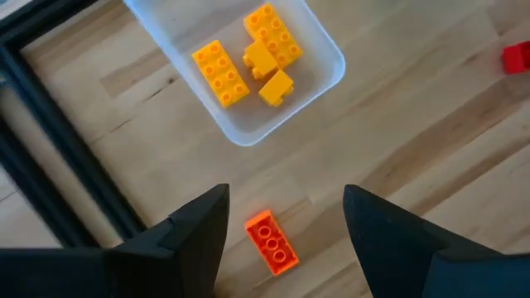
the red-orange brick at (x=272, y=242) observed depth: 11.7 inches
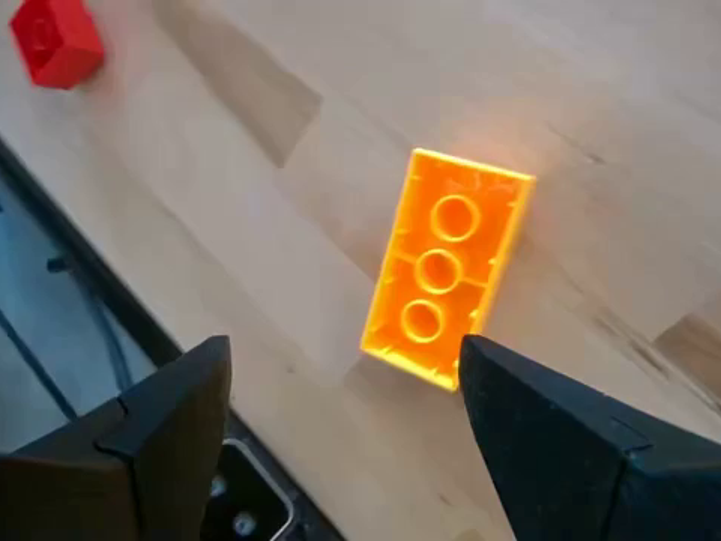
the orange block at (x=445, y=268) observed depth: 5.5 inches
